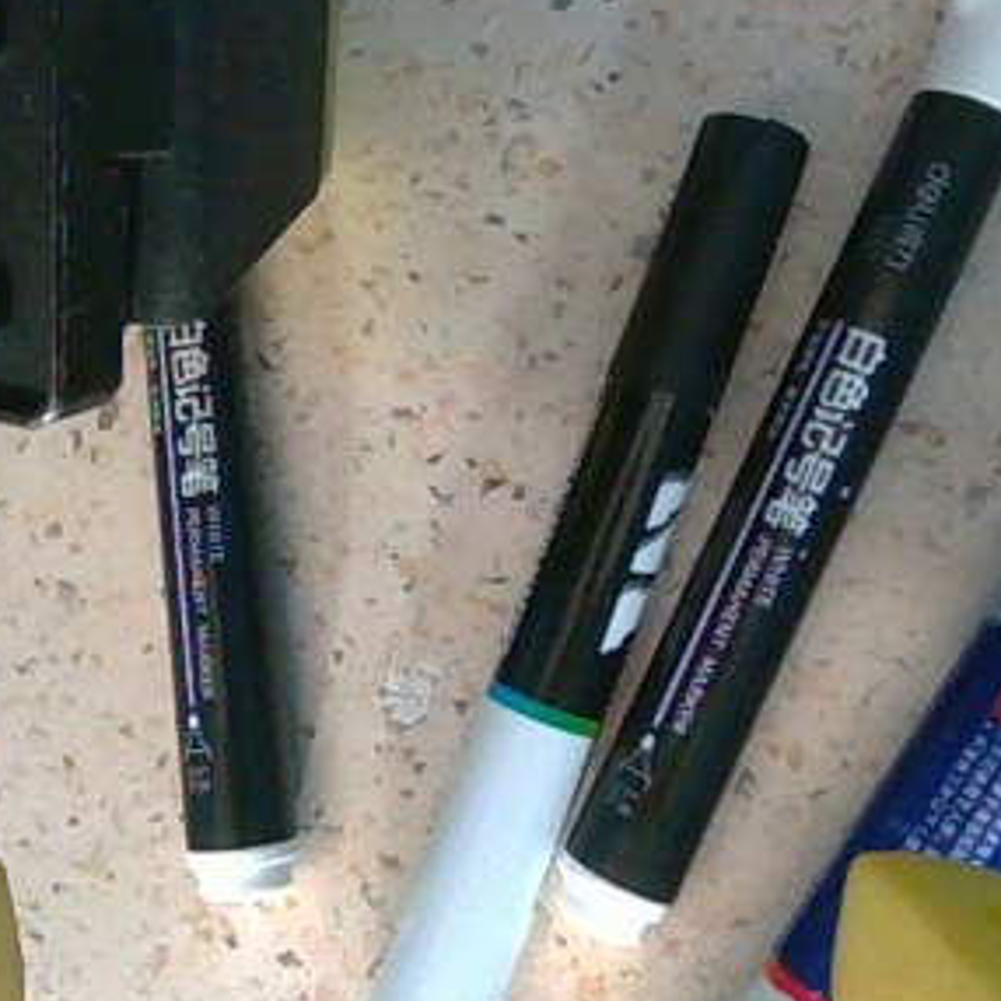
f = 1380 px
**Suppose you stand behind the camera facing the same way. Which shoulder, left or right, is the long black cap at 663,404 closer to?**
right

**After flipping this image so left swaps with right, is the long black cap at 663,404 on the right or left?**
left

